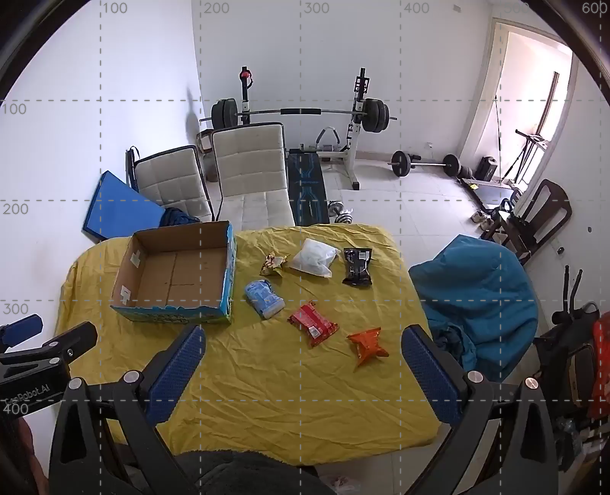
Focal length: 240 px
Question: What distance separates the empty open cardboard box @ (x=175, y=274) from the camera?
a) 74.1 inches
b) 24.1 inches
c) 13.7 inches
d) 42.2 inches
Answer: b) 24.1 inches

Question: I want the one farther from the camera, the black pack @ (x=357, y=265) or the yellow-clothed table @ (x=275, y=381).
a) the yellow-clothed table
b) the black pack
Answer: b) the black pack

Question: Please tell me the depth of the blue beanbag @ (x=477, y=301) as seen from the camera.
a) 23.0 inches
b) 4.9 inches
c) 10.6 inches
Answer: a) 23.0 inches

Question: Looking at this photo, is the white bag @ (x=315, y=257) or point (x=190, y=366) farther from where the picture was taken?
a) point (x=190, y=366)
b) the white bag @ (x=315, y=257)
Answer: b) the white bag @ (x=315, y=257)

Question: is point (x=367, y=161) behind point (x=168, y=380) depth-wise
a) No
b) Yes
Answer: b) Yes

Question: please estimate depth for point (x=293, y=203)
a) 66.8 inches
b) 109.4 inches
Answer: a) 66.8 inches

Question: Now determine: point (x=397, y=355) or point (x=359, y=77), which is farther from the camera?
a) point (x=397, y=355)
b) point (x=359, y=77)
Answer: b) point (x=359, y=77)

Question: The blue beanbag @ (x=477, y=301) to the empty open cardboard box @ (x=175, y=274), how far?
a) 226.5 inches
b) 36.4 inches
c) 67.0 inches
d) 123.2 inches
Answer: b) 36.4 inches

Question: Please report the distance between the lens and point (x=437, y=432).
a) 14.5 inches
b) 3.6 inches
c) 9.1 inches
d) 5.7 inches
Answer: a) 14.5 inches

